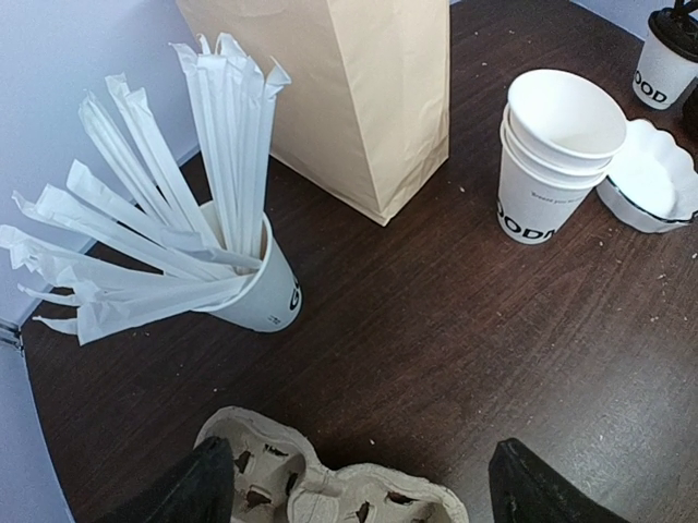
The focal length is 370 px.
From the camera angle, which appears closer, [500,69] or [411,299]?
[411,299]

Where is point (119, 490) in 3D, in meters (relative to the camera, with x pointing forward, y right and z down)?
(0.285, -0.255, 0.233)

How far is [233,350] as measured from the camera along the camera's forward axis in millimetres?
327

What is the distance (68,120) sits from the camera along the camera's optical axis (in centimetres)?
31.9

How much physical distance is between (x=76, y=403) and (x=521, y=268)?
51.4cm

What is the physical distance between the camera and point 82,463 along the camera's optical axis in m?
0.301

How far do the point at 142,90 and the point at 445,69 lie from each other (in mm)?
221

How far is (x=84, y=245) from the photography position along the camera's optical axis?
1.438 ft

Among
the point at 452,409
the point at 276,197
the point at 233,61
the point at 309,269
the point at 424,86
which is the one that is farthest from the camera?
the point at 276,197

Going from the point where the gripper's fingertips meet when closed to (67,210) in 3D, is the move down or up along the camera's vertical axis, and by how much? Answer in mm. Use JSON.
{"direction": "up", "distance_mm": 81}

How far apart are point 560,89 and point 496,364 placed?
22.4cm

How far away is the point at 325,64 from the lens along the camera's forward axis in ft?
0.615

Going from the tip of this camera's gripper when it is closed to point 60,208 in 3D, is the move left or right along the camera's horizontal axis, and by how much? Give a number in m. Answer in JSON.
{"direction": "left", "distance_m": 0.133}

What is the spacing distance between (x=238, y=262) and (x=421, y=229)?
177 mm

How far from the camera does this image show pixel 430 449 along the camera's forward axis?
26.6cm

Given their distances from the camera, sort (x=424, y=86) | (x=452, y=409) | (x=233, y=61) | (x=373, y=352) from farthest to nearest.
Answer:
(x=373, y=352) → (x=452, y=409) → (x=424, y=86) → (x=233, y=61)

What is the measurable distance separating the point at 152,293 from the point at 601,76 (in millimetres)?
580

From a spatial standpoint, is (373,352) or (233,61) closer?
(233,61)

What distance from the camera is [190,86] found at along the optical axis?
177mm

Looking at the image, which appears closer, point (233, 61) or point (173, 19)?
point (233, 61)

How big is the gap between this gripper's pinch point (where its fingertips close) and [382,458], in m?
0.202

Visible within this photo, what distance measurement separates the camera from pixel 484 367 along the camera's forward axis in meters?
0.284

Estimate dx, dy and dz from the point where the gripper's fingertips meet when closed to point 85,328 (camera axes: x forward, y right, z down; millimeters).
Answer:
(16, -103, -32)

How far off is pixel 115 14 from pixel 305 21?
0.307 metres

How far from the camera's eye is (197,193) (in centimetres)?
41.8

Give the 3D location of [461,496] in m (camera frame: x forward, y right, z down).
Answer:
(0.246, 0.082, 0.178)

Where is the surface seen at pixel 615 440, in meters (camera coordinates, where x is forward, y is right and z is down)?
(0.236, 0.217, 0.143)
